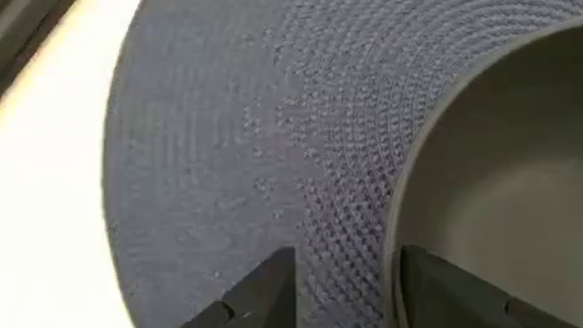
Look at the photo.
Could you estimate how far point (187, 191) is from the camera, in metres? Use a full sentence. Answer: Point (187, 191) sits 0.180 metres from the camera.
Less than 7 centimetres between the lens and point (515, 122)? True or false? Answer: false
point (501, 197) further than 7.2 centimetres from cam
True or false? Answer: true
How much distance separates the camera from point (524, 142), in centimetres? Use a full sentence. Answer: The range from the camera to point (524, 142) is 14.5 centimetres.
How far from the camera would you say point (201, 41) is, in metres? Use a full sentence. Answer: Relative to the camera, point (201, 41) sits at a depth of 0.197 metres.
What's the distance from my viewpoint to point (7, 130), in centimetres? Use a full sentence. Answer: Measured from the camera, point (7, 130) is 19.4 centimetres away.
